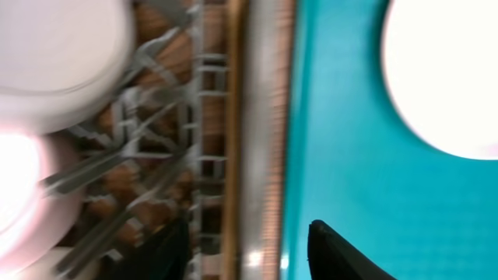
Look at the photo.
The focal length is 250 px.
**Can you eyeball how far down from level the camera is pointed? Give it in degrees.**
78°

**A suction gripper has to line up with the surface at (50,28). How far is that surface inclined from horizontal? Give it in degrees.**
40°

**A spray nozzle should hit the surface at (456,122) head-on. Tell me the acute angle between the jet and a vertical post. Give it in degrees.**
8°

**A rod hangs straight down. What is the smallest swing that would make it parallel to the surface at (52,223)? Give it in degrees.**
8°

